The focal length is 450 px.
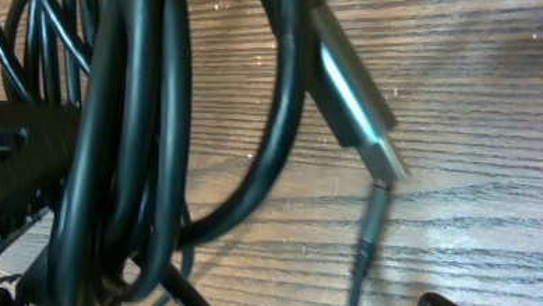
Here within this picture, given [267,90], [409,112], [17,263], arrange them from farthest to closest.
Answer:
[17,263]
[267,90]
[409,112]

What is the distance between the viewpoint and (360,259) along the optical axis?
191mm

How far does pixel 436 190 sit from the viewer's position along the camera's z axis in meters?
0.167

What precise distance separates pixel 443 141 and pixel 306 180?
0.183 ft

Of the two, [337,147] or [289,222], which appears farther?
[289,222]

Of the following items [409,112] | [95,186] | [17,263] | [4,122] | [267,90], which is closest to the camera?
[95,186]

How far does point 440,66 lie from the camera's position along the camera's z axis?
6.03 inches

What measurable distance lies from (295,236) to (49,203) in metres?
0.116

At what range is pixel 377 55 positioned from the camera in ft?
0.528

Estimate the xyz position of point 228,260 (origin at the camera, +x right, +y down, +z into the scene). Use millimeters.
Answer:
(-22, 54, 228)

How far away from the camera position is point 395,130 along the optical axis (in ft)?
0.548

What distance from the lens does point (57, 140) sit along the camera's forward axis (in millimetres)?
112

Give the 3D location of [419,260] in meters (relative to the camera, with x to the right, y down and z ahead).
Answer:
(0.055, 0.041, 0.178)

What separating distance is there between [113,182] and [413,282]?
13.8 cm

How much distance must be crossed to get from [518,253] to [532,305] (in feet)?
0.064

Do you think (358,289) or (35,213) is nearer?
(35,213)

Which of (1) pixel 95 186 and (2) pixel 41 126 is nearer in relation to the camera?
(1) pixel 95 186

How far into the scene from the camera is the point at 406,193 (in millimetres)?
172

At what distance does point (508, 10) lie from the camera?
140 millimetres

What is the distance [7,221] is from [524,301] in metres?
0.166

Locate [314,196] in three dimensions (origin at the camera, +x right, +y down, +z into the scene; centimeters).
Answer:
(1.7, 1.8, 19.1)

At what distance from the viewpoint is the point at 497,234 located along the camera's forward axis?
162 millimetres

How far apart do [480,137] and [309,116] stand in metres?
0.060
